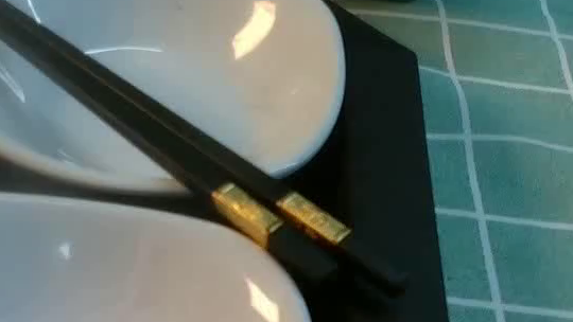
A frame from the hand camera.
the surface at x=185, y=145 depth from viewpoint (inches) = 10.4
distance from camera to the surface at x=426, y=172 (inches) = 11.3
camera range to the surface at x=431, y=112 (inches) = 14.1
farther from lens, the surface at x=433, y=318 or the surface at x=366, y=68 = surface at x=366, y=68
depth to the surface at x=90, y=68 (inches) = 11.2
sensor-to-surface at x=169, y=149 distance (inches) = 10.4
Euclidean distance the surface at x=185, y=145 to the surface at x=431, y=112 (inches) = 4.9
